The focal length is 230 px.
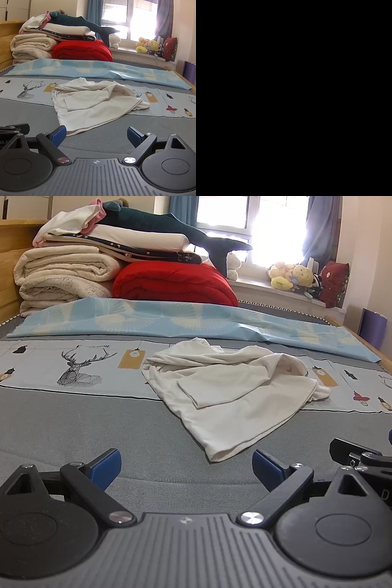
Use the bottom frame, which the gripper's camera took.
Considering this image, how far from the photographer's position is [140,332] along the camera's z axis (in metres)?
0.756

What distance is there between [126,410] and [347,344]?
109.2 cm

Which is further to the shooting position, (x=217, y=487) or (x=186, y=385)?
(x=186, y=385)

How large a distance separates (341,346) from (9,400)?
4.196ft

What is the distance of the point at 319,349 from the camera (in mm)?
847

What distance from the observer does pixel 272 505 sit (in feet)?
0.216

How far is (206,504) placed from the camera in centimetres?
28.2

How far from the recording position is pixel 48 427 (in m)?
0.355

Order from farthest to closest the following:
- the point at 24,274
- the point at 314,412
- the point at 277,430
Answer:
the point at 24,274, the point at 314,412, the point at 277,430

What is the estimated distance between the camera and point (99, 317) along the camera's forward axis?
2.628ft

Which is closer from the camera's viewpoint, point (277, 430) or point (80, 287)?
point (277, 430)

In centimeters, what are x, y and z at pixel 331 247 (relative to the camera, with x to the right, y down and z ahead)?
(123.7, -131.3, 143.9)

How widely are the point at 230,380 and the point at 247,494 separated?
27.8 cm

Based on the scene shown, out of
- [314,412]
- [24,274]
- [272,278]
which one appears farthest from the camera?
[272,278]

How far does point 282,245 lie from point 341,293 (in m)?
0.942

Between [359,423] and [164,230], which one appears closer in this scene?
[359,423]

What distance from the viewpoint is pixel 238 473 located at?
33.0 centimetres

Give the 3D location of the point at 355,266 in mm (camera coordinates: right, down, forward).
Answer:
(1177, -925, 1142)

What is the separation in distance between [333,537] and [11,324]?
50.23 inches

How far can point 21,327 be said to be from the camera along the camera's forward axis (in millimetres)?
756

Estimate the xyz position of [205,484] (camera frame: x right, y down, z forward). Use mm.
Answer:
(15, 135, 309)

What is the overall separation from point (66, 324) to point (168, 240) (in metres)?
0.580

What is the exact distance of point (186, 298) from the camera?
35.49 inches
